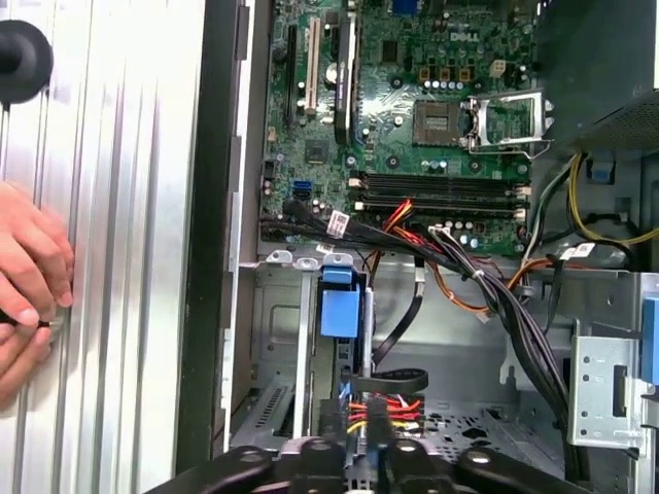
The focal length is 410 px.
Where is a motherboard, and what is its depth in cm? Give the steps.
Location: (372, 124)
Opposite edges: (267, 116), (531, 129)
Size in the image = √((531 − 267)² + (129 − 116)²) = 264 px
Real size ≈ 24.0 cm
Depth = focal length × real size / size in the image = 410 × 24.0 / 264 = 37.3 cm
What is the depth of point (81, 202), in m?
0.406
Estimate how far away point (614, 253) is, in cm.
33.1
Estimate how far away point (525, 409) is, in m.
0.359
